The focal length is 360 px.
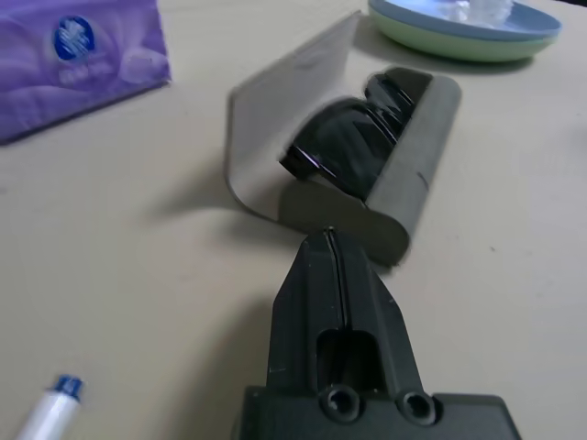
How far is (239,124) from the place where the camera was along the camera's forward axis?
14.9cm

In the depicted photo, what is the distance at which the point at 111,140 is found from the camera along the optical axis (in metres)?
0.205

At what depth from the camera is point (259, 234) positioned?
0.528 ft

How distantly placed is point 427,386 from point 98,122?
223mm

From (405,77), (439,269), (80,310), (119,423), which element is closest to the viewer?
(119,423)

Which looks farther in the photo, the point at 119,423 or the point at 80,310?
the point at 80,310

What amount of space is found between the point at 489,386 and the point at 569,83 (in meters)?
0.315

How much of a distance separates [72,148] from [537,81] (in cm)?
36.4

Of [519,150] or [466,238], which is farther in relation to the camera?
[519,150]

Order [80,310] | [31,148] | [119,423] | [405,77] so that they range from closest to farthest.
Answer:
[119,423], [80,310], [31,148], [405,77]

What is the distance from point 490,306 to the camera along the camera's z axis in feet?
0.462

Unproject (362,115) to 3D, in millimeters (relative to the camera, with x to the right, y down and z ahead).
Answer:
(33, -50, 170)

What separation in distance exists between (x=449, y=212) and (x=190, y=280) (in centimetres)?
12.8

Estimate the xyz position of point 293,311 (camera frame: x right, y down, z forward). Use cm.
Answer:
(0.0, 2.1, 8.7)

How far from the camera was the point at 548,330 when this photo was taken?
0.135 meters

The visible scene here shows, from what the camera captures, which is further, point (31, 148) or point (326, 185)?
point (31, 148)

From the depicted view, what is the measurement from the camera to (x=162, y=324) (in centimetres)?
12.7

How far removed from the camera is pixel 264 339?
0.411 feet

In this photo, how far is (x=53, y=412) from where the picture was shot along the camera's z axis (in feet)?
0.325

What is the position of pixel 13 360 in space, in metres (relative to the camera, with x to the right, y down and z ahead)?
(-0.089, 0.044, 0.114)

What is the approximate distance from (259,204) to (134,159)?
78 millimetres

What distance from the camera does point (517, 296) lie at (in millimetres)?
145

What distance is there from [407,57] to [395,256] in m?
0.259
